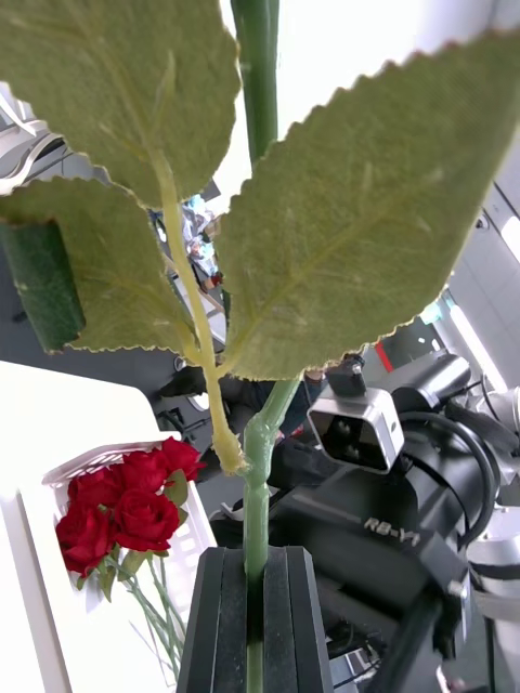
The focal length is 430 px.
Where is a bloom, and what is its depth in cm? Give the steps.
Pixel: (140, 521)
Edge pixels: (115, 520), (178, 520)
Size in pixels = 178 - 115 = 63 px
Physical size: about 7.7 cm
Depth = focal length * physical size / size in pixels = 430 * 7.7 / 63 = 52.6 cm
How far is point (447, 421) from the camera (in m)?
0.291
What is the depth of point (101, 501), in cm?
55.1
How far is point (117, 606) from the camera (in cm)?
58.0
